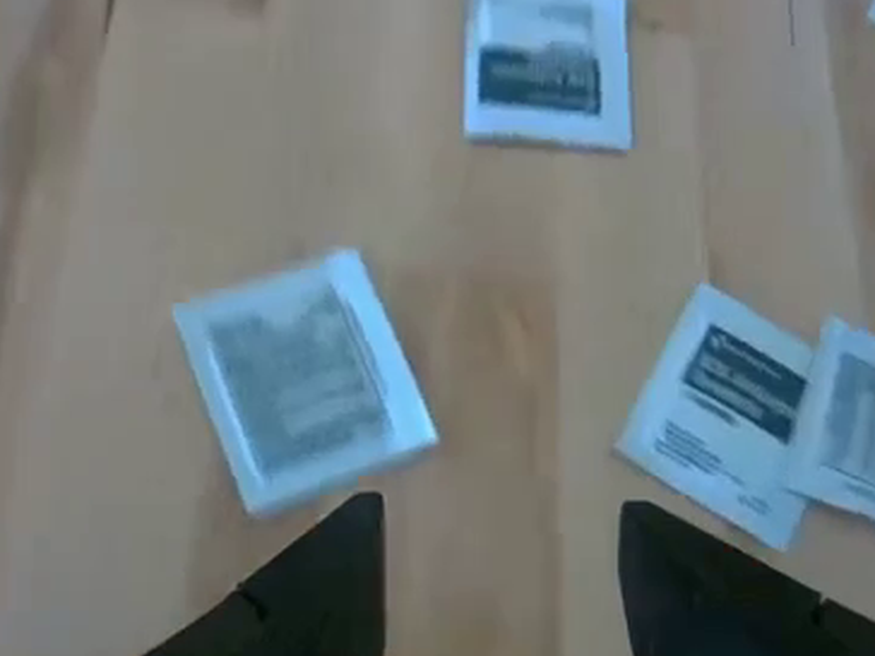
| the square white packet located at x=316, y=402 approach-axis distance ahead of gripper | 0.084m |
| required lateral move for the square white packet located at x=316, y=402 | Left |
